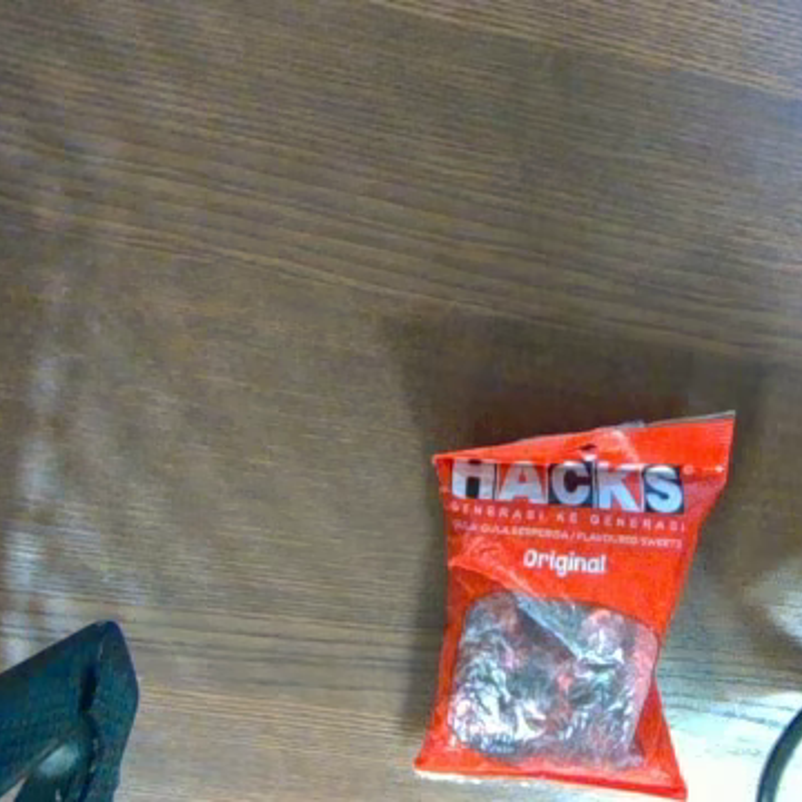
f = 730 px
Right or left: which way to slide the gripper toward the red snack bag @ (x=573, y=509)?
right
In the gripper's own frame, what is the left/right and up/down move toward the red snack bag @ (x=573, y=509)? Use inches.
1.2 inches to the right, 3.3 inches down
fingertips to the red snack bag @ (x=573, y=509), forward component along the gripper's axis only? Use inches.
6.2 inches
